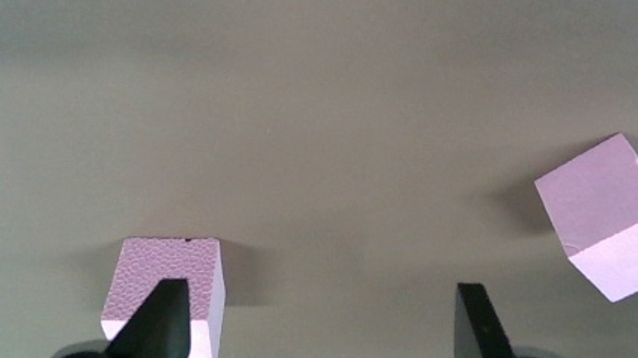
Would the centre of the photo get closer to the light pink block located at (622, 233) if the light pink block located at (622, 233) were nudged slightly leftward? Format: JSON -> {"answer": "yes"}
Which way should the camera pan to bring the light pink block located at (622, 233) to the centre of the view, left or right? Format: JSON -> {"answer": "right"}
